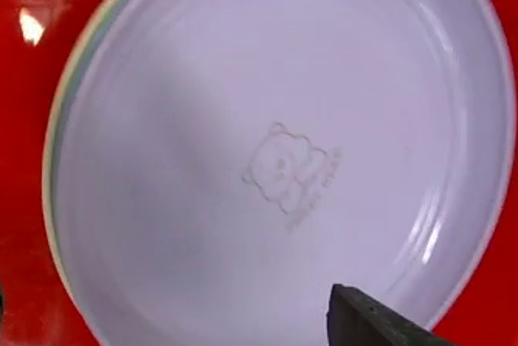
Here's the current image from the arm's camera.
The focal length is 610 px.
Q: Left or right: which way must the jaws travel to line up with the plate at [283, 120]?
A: Right.
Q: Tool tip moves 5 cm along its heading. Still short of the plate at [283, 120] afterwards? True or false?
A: True.
